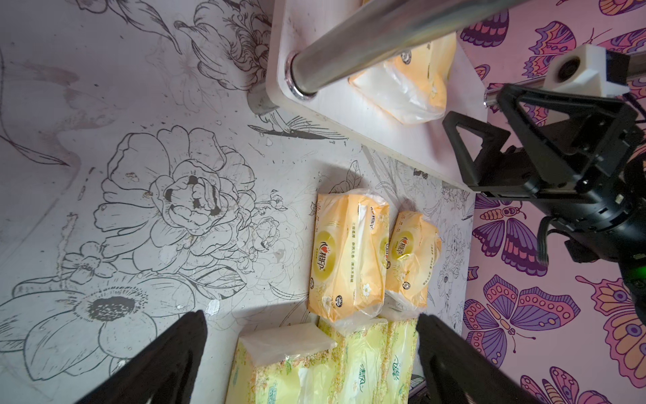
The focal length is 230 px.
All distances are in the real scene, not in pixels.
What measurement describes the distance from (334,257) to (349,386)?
14.4cm

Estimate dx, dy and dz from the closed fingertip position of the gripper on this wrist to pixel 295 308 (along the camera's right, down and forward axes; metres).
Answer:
(-0.019, 0.062, 0.152)

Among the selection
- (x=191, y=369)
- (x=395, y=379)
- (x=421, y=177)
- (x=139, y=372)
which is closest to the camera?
(x=139, y=372)

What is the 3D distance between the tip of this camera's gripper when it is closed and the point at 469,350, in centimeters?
5.6

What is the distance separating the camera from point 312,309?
0.25 metres

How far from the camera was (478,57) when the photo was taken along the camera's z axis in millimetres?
574

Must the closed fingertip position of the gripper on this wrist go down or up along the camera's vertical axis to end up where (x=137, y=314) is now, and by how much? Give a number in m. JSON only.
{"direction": "down", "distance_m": 0.025}

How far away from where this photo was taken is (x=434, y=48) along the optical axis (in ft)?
0.60

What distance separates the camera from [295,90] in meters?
0.15

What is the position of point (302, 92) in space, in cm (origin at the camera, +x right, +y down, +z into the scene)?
(-0.7, -6.8, 15.7)

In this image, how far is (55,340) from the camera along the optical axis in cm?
13.2

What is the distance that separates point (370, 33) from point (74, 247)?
0.20 metres

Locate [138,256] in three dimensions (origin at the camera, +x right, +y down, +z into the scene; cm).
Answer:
(-11.9, 3.8, 15.5)

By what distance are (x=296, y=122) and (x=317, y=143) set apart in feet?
0.11

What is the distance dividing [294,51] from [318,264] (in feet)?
0.60

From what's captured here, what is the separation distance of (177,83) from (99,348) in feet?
0.57

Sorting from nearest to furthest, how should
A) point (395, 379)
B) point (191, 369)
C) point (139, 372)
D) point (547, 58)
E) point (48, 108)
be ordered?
point (139, 372), point (191, 369), point (48, 108), point (395, 379), point (547, 58)

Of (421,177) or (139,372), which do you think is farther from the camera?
(421,177)

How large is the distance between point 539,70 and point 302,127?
0.73 meters

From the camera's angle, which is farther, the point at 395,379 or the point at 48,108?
the point at 395,379

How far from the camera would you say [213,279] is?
18.8 cm

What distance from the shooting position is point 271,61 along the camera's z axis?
15.4cm

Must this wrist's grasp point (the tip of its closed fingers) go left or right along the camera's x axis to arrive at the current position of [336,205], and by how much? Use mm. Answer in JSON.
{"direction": "right", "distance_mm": 25}

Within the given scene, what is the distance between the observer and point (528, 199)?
0.21 m

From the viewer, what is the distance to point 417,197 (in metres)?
0.42

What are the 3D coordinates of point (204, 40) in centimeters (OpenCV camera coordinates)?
(-8.4, -11.6, 17.7)

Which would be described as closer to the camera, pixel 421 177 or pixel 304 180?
pixel 304 180
